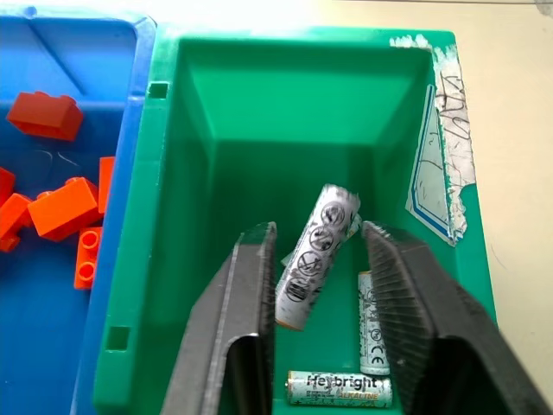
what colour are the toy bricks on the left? Orange-red
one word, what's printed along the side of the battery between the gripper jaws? Symbols
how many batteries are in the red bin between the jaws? The bin between the jaws is green, not red, and it has three batteries in it.
How far does the camera sit from the spot at pixel (59, 97)? I need it in centimeters. Just the number. 20.5
How far into the scene is the spot at pixel (85, 125), counting from the camera? I need it in centimeters. Just the number. 21.7
Of the spot at pixel (511, 208) and the silver battery at (313, 254), which is a longer way from the camera? spot at pixel (511, 208)
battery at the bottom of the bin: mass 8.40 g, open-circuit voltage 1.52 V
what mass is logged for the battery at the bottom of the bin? The logged mass is 8.40 g.
Can you tell if the spot at pixel (117, 234) is more than 5 centimeters away from the camera? Write 1 for yes and 0 for no. 1
